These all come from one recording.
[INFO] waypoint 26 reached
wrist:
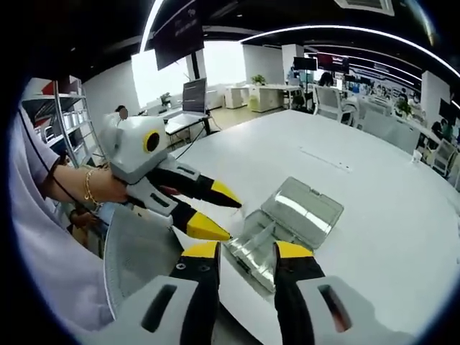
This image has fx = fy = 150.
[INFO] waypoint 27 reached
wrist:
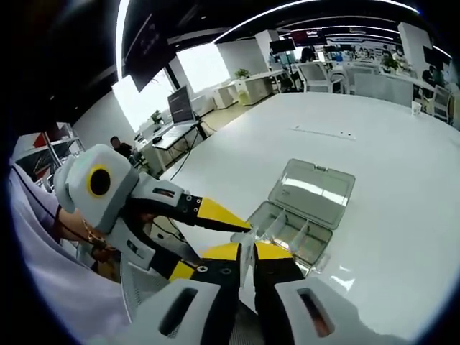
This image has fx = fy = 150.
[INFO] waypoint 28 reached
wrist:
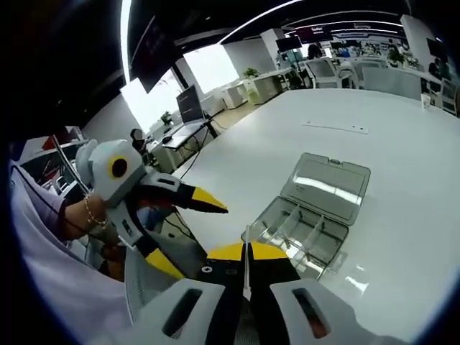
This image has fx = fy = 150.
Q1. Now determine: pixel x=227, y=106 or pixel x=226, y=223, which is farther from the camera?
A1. Pixel x=227, y=106.

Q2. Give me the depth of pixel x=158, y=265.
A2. ~11.4 cm.

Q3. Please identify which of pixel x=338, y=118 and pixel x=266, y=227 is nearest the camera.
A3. Pixel x=266, y=227.

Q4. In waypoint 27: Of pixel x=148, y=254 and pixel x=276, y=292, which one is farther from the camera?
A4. Pixel x=148, y=254.

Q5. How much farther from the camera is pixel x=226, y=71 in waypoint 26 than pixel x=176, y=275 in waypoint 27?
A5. 419.6 cm.

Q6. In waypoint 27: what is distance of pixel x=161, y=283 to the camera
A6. ~20.4 cm.

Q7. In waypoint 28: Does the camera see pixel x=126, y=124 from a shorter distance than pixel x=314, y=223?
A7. No.

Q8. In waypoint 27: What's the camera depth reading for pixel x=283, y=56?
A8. ~306.4 cm.

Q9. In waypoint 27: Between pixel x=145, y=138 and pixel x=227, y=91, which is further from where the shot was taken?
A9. Pixel x=227, y=91.

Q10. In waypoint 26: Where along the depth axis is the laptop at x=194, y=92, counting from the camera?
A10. ~86.7 cm.

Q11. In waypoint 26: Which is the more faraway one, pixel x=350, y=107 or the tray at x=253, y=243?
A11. Pixel x=350, y=107.

